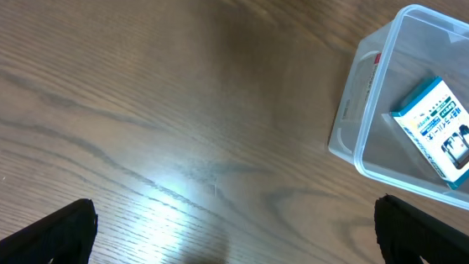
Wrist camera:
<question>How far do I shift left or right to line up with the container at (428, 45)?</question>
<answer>Right by 23.7 centimeters</answer>
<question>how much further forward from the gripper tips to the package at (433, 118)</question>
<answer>Roughly 24.2 centimeters</answer>
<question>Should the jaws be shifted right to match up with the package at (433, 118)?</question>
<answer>Yes</answer>
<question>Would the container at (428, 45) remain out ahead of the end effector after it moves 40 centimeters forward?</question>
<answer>No</answer>
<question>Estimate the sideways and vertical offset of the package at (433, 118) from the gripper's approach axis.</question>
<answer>Right by 24.5 centimeters, then down by 8.8 centimeters</answer>
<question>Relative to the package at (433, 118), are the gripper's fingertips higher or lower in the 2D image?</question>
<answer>Lower</answer>
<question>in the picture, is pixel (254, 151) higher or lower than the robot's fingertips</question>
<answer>Higher</answer>
